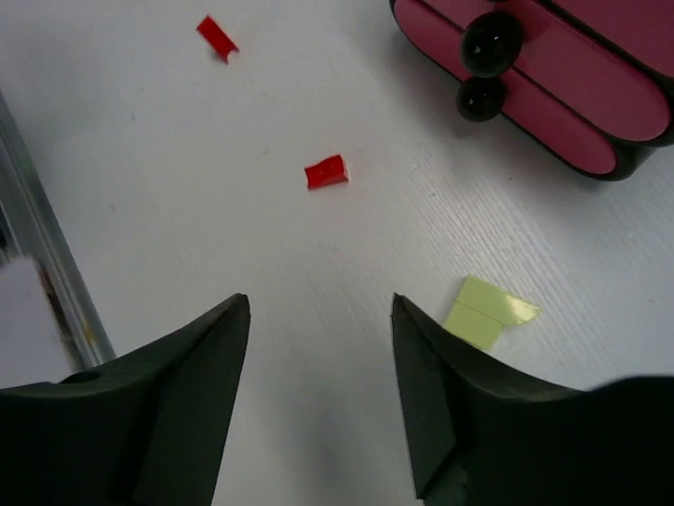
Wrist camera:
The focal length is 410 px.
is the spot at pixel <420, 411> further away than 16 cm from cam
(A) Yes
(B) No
(B)
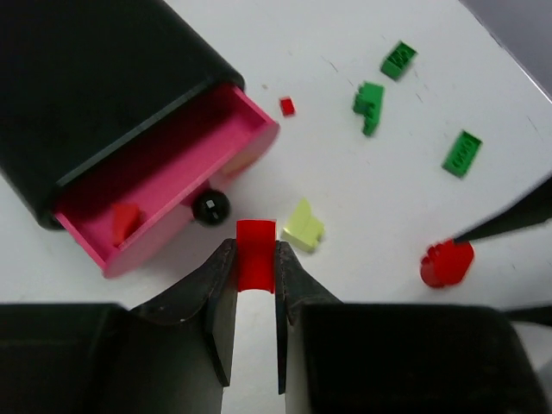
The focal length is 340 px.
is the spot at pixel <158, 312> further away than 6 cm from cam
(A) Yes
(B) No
(A)
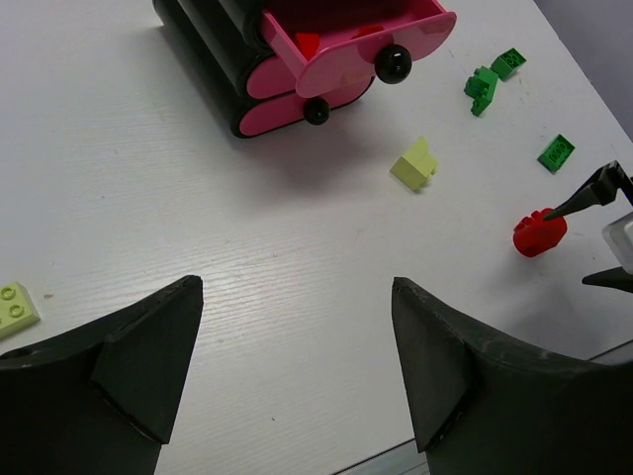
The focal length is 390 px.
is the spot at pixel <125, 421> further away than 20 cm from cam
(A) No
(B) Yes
(A)
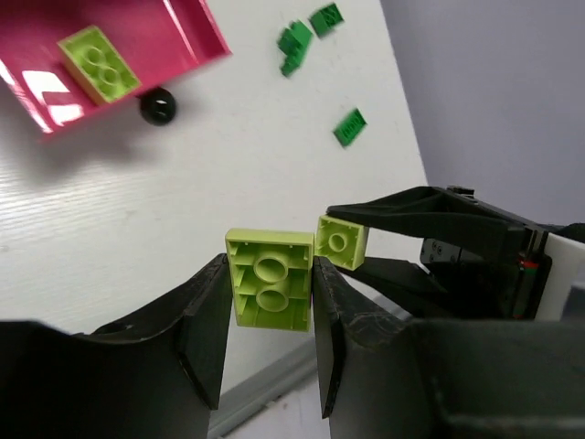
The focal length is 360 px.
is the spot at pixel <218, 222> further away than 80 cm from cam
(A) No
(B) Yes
(A)
